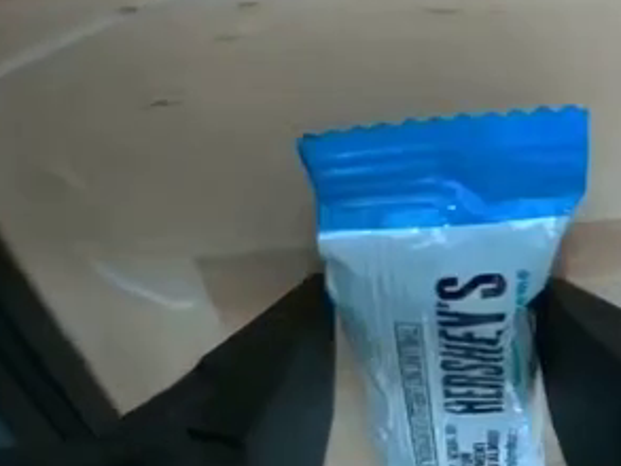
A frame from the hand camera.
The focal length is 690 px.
**I'd like the distance from the camera to the point at column 215, row 240. Report lengths in centimeters.**
10.7

**is the candy bar near column 448, row 337 further away than 23 cm from cam**
no

**Work out how far the point at column 588, row 140 is from the camera's viewpoint. Report lengths in centimeters.**
8.0

**Between the point at column 13, row 240 and the point at column 104, row 24, what's closest to the camera?**
point at column 104, row 24

**The point at column 121, row 136 is how far from the camera? Report lengths in centimeters.**
9.6

**Less than 16 cm between the lens and the point at column 47, row 109?**
yes

**What's the distance to the point at column 308, row 94 from the camera position? Report lengths in centimeters.**
8.7

**How far is the point at column 588, row 140 to the candy bar near column 448, row 337? Report lengths in centimeters.**
3.4

